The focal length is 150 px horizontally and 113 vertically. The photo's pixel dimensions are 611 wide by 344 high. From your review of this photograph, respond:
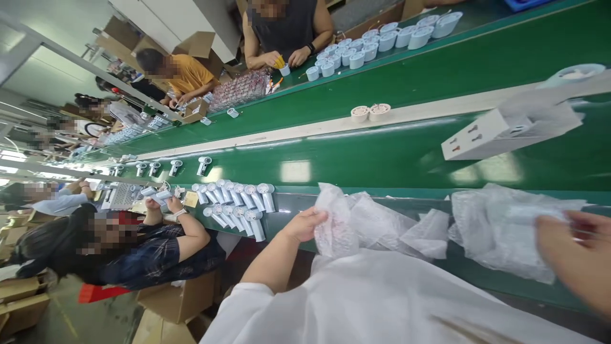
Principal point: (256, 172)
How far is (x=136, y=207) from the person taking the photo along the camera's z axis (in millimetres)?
1201

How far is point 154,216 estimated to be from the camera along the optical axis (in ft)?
3.130

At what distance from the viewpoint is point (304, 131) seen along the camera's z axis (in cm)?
68.2

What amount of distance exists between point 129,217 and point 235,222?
43.87 inches

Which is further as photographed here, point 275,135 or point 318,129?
point 275,135

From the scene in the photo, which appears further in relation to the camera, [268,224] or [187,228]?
[187,228]

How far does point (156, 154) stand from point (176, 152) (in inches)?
11.96

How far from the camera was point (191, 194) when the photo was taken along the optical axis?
94.2cm

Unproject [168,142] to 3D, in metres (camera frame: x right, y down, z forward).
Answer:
(-1.011, -0.459, 1.730)

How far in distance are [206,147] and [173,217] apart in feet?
2.054

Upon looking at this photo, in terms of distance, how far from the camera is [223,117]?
1111mm

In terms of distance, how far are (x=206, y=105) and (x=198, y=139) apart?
1.439 feet

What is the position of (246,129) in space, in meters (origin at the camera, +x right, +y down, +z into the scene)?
(-0.079, -0.448, 1.155)

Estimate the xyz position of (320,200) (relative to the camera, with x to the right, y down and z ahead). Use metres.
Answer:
(0.154, 0.087, 0.359)

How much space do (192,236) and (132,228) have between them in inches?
10.37

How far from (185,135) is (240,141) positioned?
898 mm

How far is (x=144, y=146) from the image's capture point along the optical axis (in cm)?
195.7

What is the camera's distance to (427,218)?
0.366 m

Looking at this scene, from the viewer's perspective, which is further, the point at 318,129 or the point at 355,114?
the point at 318,129

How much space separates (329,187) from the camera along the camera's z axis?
1.146 feet

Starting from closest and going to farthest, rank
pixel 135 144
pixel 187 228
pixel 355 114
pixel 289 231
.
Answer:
pixel 289 231 → pixel 355 114 → pixel 187 228 → pixel 135 144

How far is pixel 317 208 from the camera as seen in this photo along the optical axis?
36.7cm

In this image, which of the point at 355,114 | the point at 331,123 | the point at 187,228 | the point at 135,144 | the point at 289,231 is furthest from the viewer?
the point at 135,144
